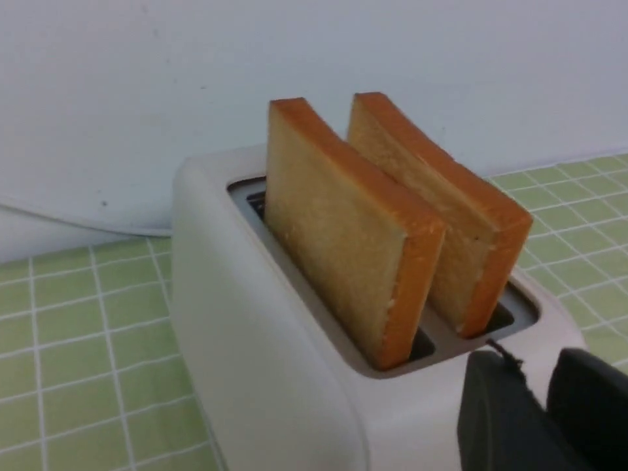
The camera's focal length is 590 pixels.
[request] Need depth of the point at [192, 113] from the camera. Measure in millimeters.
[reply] Maybe 492 mm.
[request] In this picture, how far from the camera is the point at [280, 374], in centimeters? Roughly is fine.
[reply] Depth: 24 cm.
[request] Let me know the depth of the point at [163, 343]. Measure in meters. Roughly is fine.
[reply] It's roughly 0.44 m from the lens.
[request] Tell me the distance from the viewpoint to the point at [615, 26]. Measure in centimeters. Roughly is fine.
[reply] Approximately 66 cm.
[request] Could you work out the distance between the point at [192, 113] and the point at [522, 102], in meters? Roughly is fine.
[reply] My estimate is 0.38 m.
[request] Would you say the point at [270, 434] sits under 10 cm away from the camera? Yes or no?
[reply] no
